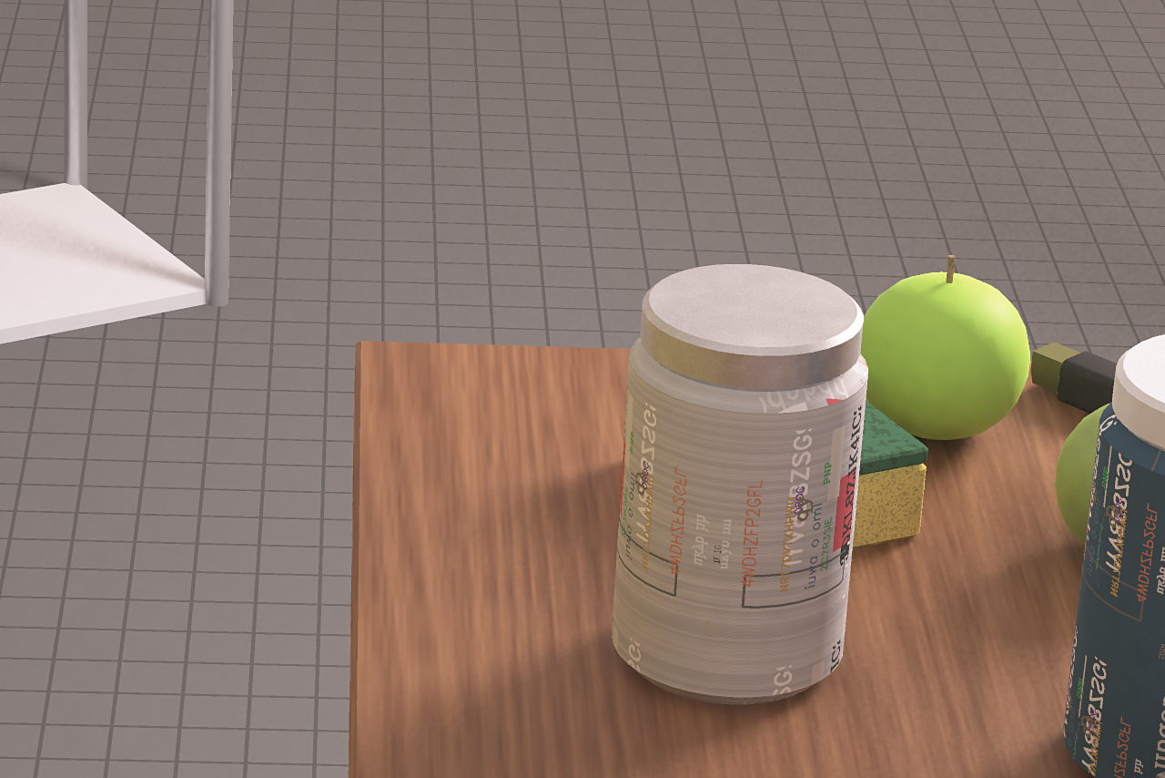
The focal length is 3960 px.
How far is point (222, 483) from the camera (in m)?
2.815
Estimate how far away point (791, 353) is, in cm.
121.2
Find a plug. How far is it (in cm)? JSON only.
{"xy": [1074, 376], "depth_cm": 148.0}
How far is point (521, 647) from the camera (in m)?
1.292
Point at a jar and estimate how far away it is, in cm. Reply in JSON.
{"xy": [739, 483], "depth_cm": 122.5}
